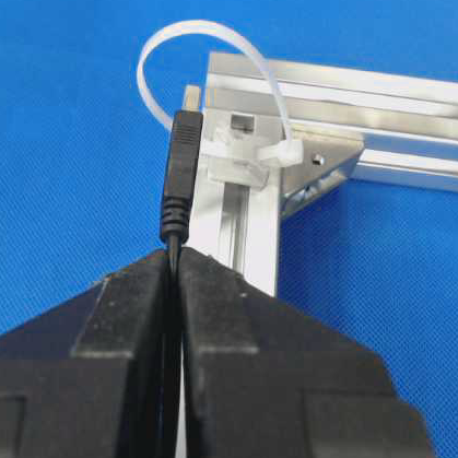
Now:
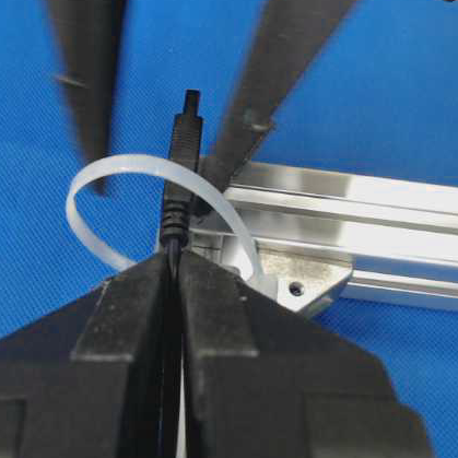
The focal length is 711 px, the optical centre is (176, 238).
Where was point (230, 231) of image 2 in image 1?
[261, 110]
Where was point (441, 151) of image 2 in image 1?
[443, 70]
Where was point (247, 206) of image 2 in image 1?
hidden
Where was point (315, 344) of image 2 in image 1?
on the gripper
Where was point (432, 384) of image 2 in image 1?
[428, 250]
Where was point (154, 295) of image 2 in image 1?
on the gripper
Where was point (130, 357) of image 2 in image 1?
on the gripper
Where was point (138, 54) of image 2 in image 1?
out of view
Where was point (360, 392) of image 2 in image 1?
on the gripper
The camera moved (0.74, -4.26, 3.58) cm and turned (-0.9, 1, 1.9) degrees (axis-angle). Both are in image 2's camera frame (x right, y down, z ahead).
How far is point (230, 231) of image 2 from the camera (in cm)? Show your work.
In image 1: (261, 110)
Lens distortion: small
With the camera's turn undone = (261, 110) rotated by (0.9, -1, -1.9) degrees = (244, 96)
Disparity in y = 96 - 231 = -135 px
Pixels from centre = 96 - 238 = -142 px
Depth = (focal length * move down - pixels from centre * move ahead) / disparity = (711 * (-4.26) - (-142) * 3.58) / (-135) = (-3028.86 - (-508.36)) / (-135) = -2520.5 / (-135) = 18.7 cm
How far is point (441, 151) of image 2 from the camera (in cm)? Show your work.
In image 1: (443, 70)
Lens distortion: small
With the camera's turn undone = (443, 70) rotated by (0.9, -1, -1.9) degrees = (424, 51)
Disparity in y = 51 - 151 = -100 px
Pixels from centre = 51 - 238 = -187 px
Depth = (focal length * move down - pixels from centre * move ahead) / disparity = (711 * (-4.26) - (-187) * 3.58) / (-100) = (-3028.86 - (-669.46)) / (-100) = -2359.4 / (-100) = 23.6 cm
